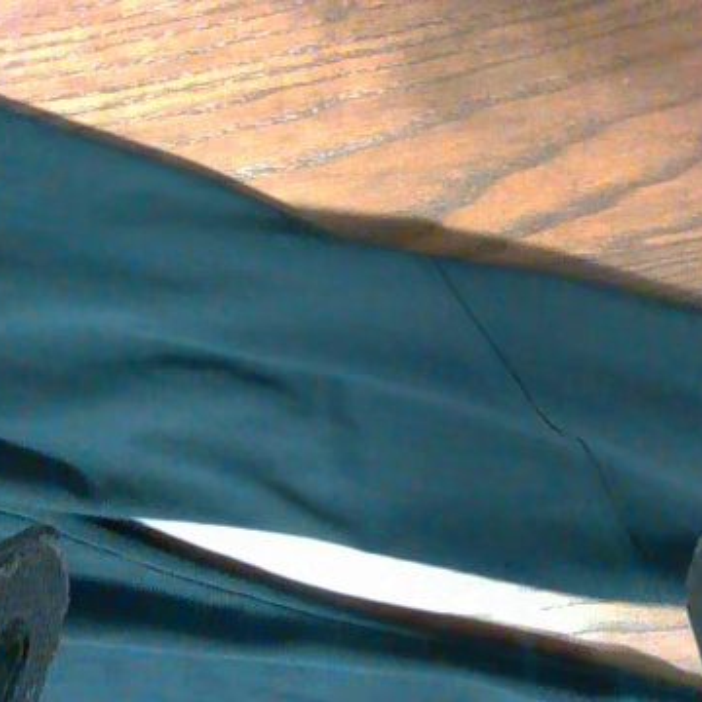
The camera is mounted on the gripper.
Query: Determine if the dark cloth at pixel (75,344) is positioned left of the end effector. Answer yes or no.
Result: yes
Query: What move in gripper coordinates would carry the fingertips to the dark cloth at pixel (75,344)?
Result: left: 0.124 m; down: 0.035 m; forward: 0.163 m
